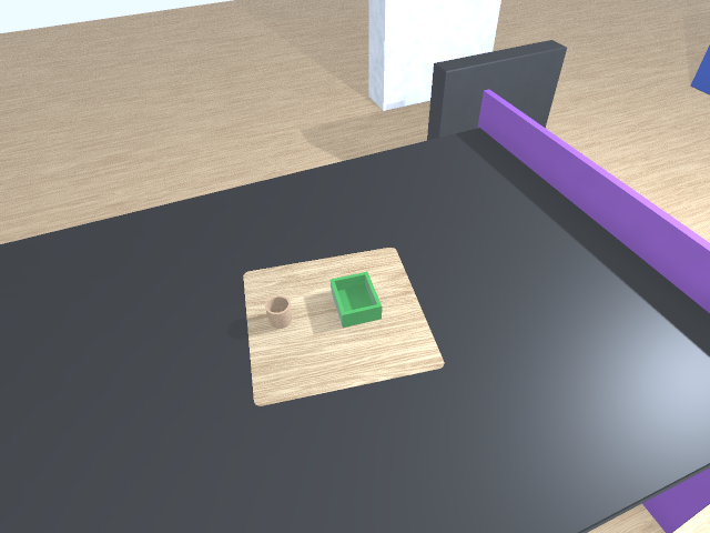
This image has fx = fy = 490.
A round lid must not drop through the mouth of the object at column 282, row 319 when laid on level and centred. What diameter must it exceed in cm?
4 cm.

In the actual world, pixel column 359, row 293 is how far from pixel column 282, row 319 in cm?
17 cm.

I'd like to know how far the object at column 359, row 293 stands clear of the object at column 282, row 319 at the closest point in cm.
9 cm.

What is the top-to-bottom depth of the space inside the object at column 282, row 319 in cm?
4 cm.

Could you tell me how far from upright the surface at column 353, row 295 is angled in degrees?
90°.

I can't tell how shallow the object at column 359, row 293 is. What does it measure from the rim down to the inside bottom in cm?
3 cm.

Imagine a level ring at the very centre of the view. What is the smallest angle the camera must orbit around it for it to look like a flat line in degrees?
44°.

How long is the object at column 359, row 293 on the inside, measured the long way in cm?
8 cm.

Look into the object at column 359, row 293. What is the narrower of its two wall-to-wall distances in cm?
6 cm.

